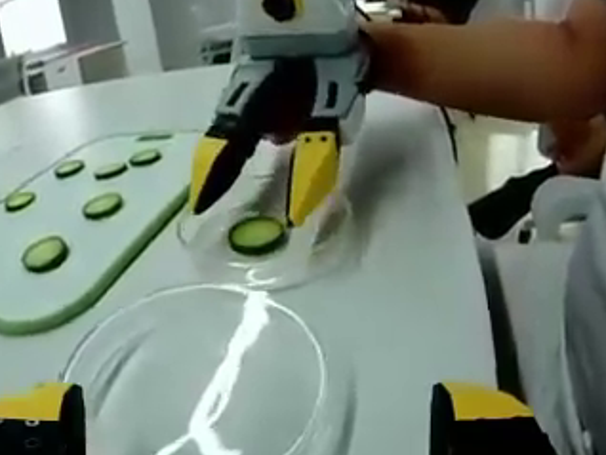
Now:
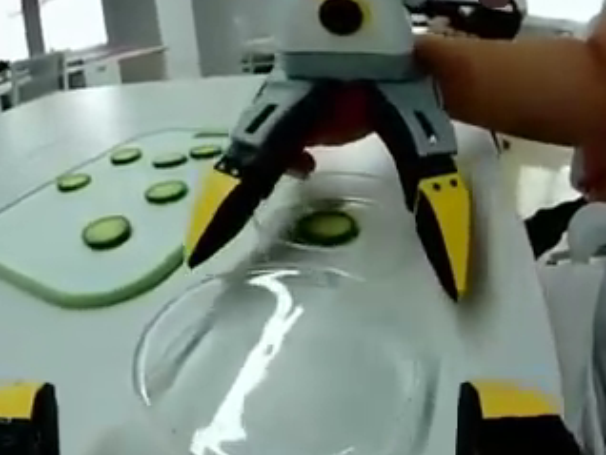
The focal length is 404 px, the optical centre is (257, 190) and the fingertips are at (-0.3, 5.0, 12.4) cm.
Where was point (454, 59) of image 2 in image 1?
[405, 40]
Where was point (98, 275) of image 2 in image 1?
[36, 299]
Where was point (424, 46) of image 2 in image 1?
[372, 29]
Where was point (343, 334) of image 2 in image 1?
[265, 349]
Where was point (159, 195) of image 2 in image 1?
[95, 210]
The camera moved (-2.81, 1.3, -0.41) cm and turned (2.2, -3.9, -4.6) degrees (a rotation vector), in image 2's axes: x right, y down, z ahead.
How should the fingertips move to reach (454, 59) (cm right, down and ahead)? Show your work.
In image 1: (405, 40)
Lens distortion: too large to triangulate
Estimated depth ≈ 26.9 cm
Right of the camera ≈ 15.0 cm
Down from the camera ≈ -9.9 cm
From the fingertips = (right, down, depth) - fingertips = (15.0, -9.9, 26.9) - (-0.3, 5.0, 12.4) = (15.3, -14.9, 14.5) cm
Between the fingers? no
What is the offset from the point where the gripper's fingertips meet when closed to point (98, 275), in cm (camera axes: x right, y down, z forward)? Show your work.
In image 1: (36, 299)
Lens distortion: too large to triangulate
Estimated depth ≈ 20.6 cm
Right of the camera ≈ -8.7 cm
Down from the camera ≈ 4.7 cm
From the fingertips = (right, down, depth) - fingertips = (-8.7, 4.7, 20.6) - (-0.3, 5.0, 12.4) = (-8.4, -0.3, 8.2) cm
Between the fingers? no
